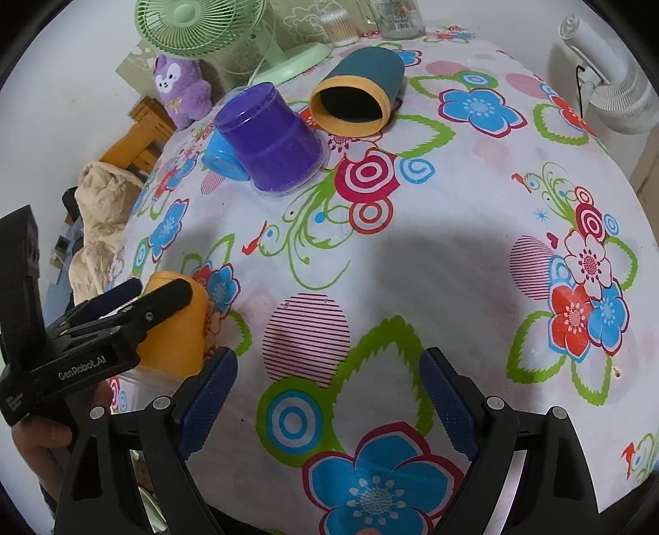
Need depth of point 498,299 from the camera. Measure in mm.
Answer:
approximately 108mm
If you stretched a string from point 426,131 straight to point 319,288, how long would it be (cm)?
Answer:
approximately 14.9cm
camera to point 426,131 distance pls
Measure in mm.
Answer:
approximately 164mm
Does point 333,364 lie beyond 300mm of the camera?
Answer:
no
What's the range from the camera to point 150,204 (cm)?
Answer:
approximately 34.5cm
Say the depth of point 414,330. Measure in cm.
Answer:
approximately 12.2cm
